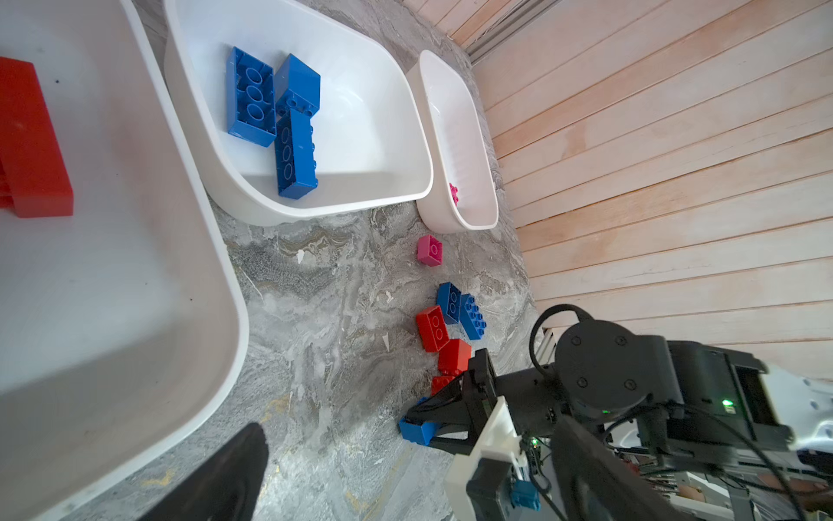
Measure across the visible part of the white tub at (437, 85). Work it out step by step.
True size ≈ 24.9 cm
Edge pixels: (443, 61), (459, 231)
Apparent size = √((459 − 443)² + (231 − 61)²) = 171 px
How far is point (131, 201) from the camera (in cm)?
18.3
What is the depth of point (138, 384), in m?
0.169
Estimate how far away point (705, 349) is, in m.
0.237
